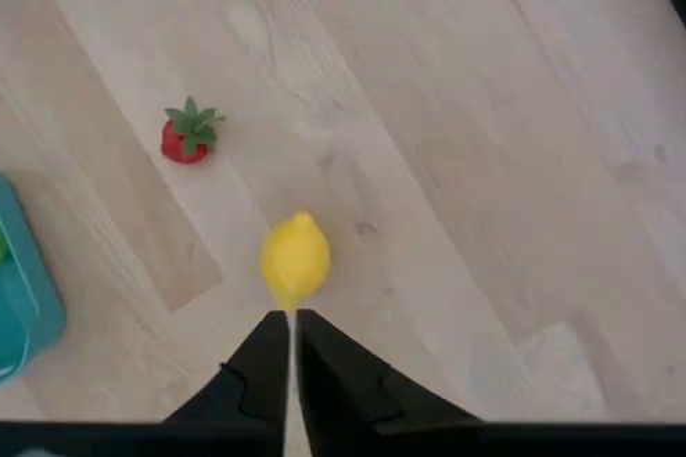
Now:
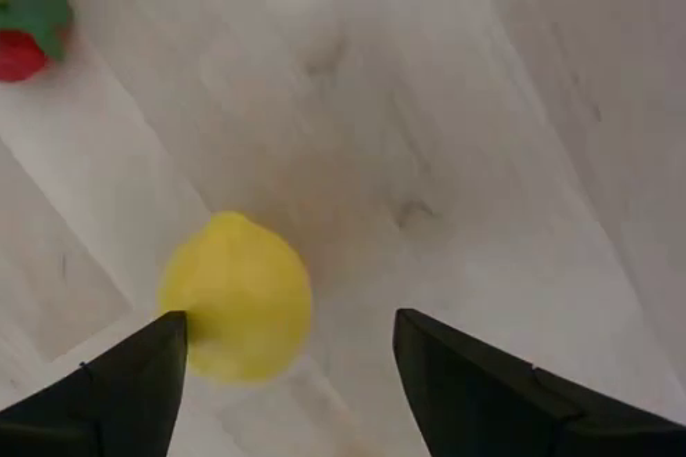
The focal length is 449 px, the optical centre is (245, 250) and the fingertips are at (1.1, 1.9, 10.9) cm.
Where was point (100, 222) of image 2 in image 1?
[215, 233]
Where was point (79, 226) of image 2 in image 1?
[203, 235]
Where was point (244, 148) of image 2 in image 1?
[289, 198]
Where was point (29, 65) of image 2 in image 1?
[201, 158]
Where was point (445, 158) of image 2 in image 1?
[379, 204]
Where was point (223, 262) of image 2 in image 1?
[298, 237]
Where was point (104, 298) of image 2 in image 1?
[209, 275]
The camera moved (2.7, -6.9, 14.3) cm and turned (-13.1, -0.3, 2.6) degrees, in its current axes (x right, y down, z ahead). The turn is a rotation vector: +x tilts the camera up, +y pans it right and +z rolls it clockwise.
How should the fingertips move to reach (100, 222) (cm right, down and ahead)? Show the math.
Match in image 1: (215, 233)
Lens distortion: small
With the camera's turn undone = (215, 233) rotated by (13.1, 0.3, -2.6) degrees = (213, 129)
Parallax in x = 213 - 100 = 113 px
Pixels from centre = 213 - 245 = -32 px
Depth = (focal length * move right - pixels from centre * move ahead) / parallax = (449 * 2.7 - (-32) * 14.3) / 113 = (1212.3 - (-457.6)) / 113 = 1669.9 / 113 = 14.8 cm
Right of the camera = (x - centre x) * depth / focal length = (100 - 245) * 14.8 / 449 = -4.8 cm
Down from the camera = (y - centre y) * depth / focal length = (222 - 250) * 14.8 / 449 = -0.9 cm
From the fingertips = (right, down, depth) - fingertips = (-4.8, -0.9, 14.8) - (1.1, 1.9, 10.9) = (-5.9, -2.8, 3.9) cm
If I closed now, would that point be between the fingertips? no
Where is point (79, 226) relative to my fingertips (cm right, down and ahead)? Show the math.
Match in image 1: (203, 235)
Lens distortion: small
With the camera's turn undone = (203, 235) rotated by (13.1, 0.3, -2.6) degrees = (201, 132)
Parallax in x = 201 - 79 = 122 px
Pixels from centre = 201 - 245 = -44 px
Depth = (focal length * move right - pixels from centre * move ahead) / parallax = (449 * 2.7 - (-44) * 14.3) / 122 = (1212.3 - (-629.2)) / 122 = 1841.5 / 122 = 15.1 cm
Right of the camera = (x - centre x) * depth / focal length = (79 - 245) * 15.1 / 449 = -5.6 cm
Down from the camera = (y - centre y) * depth / focal length = (226 - 250) * 15.1 / 449 = -0.8 cm
From the fingertips = (right, down, depth) - fingertips = (-5.6, -0.8, 15.1) - (1.1, 1.9, 10.9) = (-6.7, -2.7, 4.2) cm
If I closed now, would that point be between the fingertips? no
